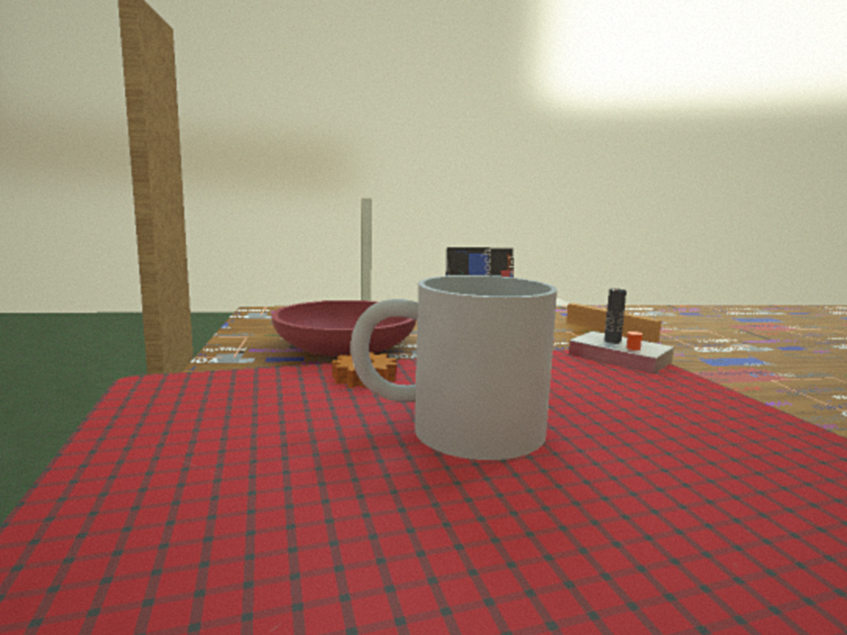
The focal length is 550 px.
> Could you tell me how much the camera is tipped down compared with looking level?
12°
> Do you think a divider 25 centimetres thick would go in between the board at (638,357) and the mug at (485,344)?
No
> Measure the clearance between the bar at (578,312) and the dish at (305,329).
19 centimetres
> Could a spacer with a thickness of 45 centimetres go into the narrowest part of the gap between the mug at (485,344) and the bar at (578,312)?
No
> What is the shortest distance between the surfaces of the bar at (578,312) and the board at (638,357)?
6 centimetres
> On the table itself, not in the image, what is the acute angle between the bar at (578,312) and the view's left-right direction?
51°
